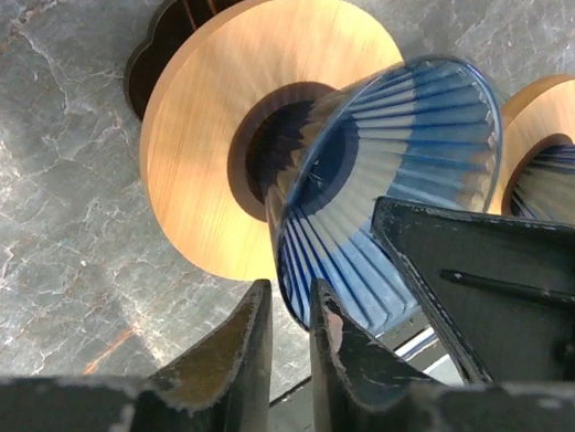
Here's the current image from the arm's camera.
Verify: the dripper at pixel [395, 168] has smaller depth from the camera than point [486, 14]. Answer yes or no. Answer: yes
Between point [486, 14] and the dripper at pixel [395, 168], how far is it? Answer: about 8.2 in
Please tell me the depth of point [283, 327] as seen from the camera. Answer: about 15.4 in
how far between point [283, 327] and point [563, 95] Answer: about 10.2 in
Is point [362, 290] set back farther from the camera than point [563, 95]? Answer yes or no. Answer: no
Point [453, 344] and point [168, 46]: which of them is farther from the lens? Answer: point [168, 46]
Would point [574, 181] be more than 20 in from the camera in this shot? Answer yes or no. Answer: no
